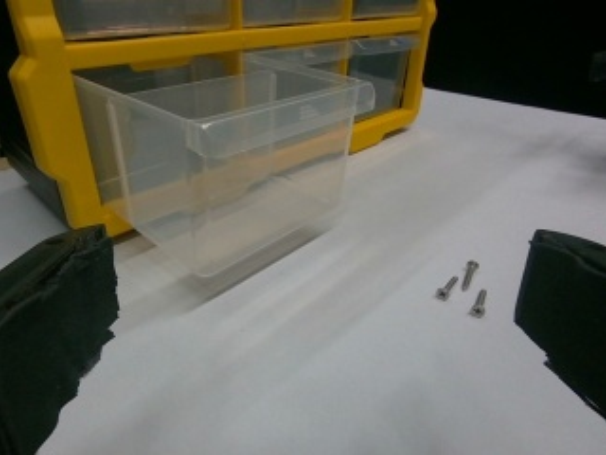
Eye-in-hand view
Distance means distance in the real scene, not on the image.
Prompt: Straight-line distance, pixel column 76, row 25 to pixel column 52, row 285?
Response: Approx. 19.8 cm

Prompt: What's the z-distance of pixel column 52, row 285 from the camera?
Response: Approx. 6.7 cm

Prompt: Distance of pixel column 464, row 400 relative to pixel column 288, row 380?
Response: Approx. 7.3 cm

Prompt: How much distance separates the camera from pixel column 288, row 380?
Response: Approx. 17.6 cm

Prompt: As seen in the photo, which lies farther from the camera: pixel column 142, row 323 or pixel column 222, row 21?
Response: Pixel column 222, row 21

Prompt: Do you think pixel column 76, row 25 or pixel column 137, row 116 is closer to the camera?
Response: Pixel column 137, row 116

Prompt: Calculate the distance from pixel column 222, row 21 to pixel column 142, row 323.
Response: Approx. 19.9 cm

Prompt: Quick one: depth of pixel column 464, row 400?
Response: Approx. 17.4 cm

